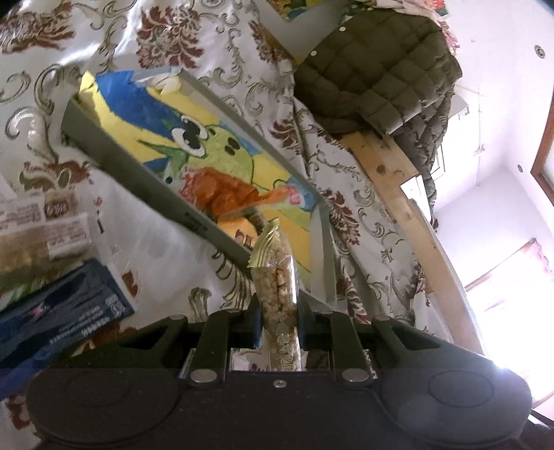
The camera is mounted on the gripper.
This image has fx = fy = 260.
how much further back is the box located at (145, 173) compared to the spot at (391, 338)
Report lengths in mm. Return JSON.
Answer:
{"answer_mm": 102}
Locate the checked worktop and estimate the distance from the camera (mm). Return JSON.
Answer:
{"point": null, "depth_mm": null}
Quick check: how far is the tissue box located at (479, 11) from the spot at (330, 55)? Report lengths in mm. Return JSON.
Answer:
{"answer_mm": null}
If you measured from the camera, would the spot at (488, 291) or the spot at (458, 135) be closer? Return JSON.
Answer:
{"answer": "spot at (458, 135)"}
